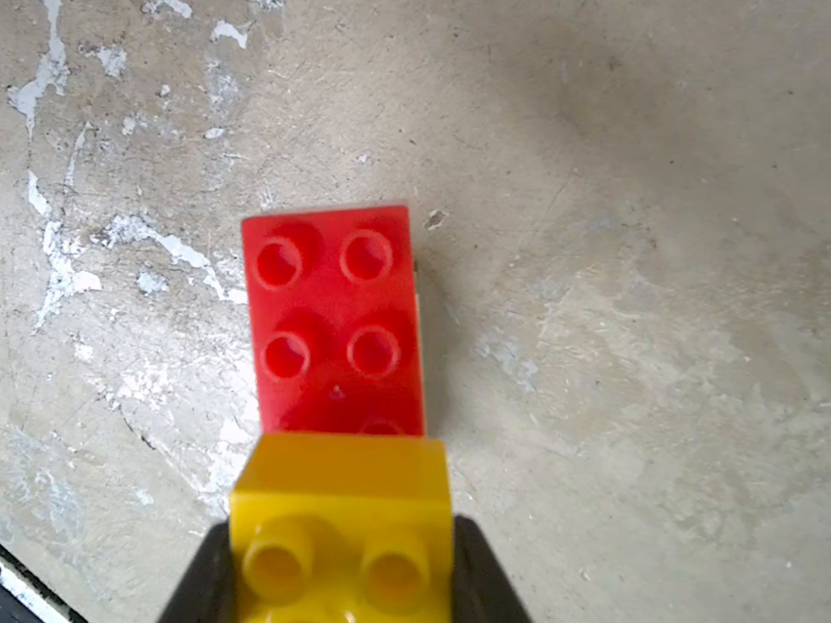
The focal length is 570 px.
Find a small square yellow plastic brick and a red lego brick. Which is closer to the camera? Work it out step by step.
Small square yellow plastic brick: at (341, 503), depth ≈ 8.0 cm
Red lego brick: at (330, 264), depth ≈ 10.5 cm
Comparison: 8.0 < 10.5
Answer: small square yellow plastic brick
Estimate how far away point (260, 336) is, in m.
0.11
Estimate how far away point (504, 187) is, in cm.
23.0
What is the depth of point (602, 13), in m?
0.22
